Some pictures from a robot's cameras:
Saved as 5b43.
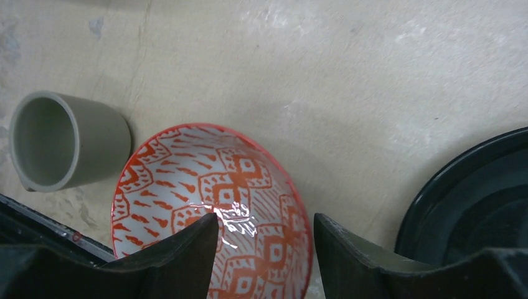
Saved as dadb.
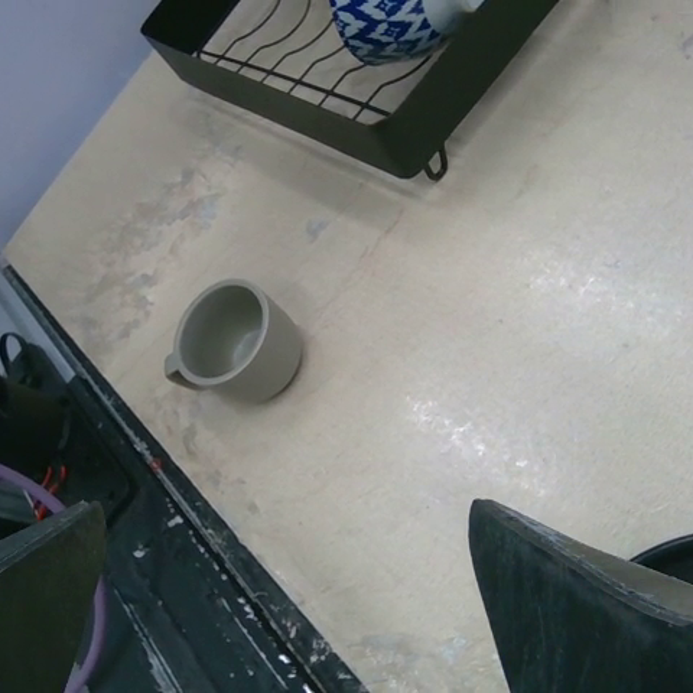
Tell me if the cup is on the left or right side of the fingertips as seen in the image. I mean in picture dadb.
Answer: left
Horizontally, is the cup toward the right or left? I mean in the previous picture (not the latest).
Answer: left
